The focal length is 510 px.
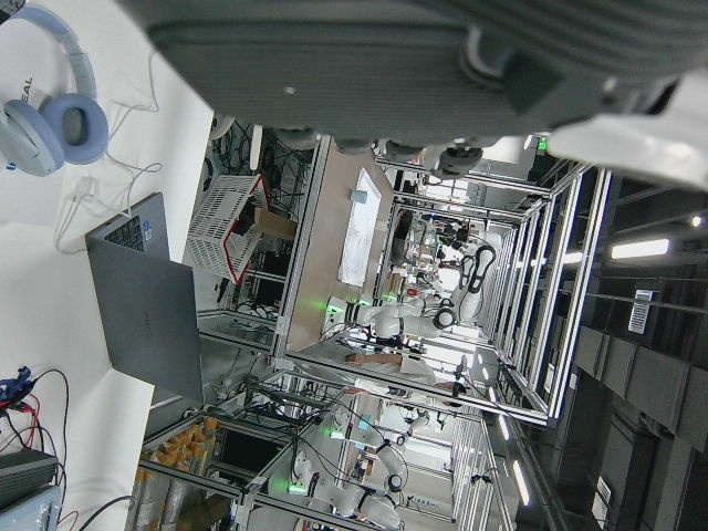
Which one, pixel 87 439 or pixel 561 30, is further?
pixel 87 439

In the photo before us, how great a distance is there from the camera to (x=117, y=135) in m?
0.888

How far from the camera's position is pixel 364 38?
81 mm

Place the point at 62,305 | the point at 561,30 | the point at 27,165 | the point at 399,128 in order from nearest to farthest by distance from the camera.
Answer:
the point at 561,30, the point at 399,128, the point at 27,165, the point at 62,305

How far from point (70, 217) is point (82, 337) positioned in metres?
0.221

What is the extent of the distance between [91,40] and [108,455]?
0.766 metres

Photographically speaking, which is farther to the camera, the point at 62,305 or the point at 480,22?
the point at 62,305

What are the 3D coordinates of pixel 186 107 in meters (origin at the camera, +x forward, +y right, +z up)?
(1.014, -0.336, 0.309)

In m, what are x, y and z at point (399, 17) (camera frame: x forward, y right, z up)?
(0.078, 0.007, 0.037)

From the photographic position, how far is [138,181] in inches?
37.33

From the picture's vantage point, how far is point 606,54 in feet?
0.232

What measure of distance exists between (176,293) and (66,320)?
0.201m

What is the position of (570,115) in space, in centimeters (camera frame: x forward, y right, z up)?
(8.5, 3.6, 2.5)

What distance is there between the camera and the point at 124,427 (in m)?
1.039

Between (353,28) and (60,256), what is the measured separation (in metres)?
0.915

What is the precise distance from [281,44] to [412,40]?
0.021 meters

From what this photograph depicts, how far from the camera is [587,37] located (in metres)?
0.070

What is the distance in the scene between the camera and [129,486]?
1087 mm

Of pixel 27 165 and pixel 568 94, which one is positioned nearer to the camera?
pixel 568 94

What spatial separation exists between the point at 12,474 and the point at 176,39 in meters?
0.973

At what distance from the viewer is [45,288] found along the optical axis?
0.843 meters

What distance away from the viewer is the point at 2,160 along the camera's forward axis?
0.688m

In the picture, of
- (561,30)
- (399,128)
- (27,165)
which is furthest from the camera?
(27,165)
